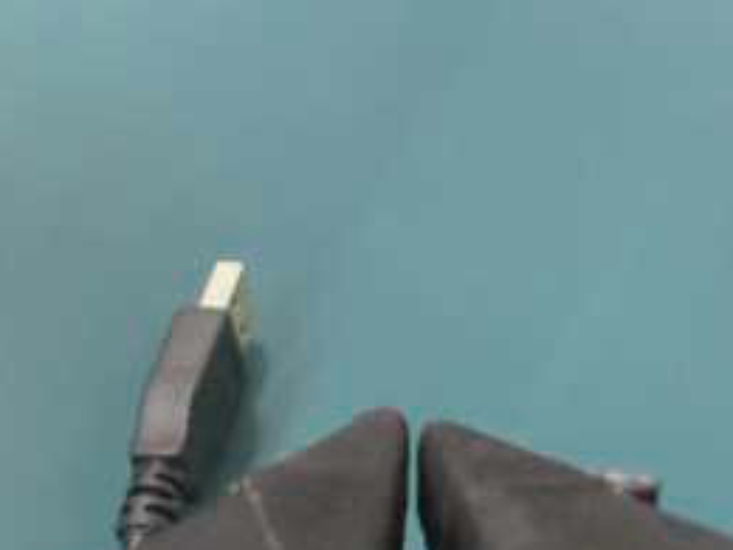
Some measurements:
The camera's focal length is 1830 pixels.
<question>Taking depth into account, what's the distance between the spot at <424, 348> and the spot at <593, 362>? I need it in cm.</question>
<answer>2.9cm</answer>
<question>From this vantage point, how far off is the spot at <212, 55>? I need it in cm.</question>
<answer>32.3cm</answer>
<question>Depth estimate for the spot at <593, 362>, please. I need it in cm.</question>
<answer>29.7cm</answer>
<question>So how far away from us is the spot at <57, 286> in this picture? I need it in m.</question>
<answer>0.281m</answer>
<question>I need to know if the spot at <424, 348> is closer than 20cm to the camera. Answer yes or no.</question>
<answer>No</answer>
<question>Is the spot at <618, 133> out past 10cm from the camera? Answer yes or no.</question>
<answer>Yes</answer>
